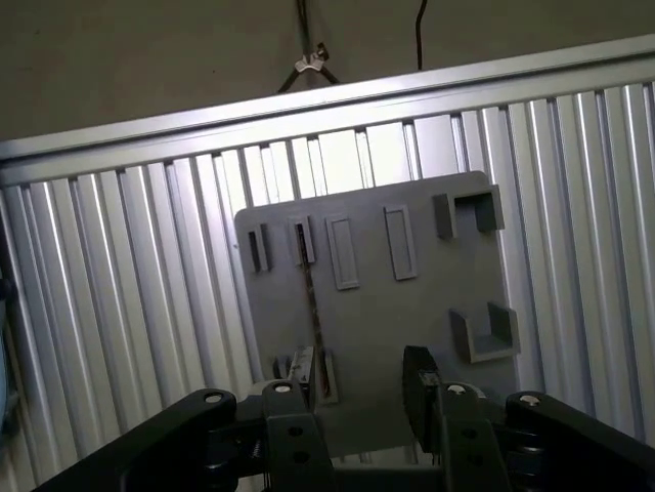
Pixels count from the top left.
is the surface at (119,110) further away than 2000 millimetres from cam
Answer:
nope
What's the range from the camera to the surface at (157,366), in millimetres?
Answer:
I'd estimate 338 millimetres.
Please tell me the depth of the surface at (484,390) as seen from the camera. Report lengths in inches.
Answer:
Around 13.2 inches.
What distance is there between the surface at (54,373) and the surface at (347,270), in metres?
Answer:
About 0.261 metres, straight-line.
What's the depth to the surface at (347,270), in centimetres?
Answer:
I'd say 31.9 centimetres.
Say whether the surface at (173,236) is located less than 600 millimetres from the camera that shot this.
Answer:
yep
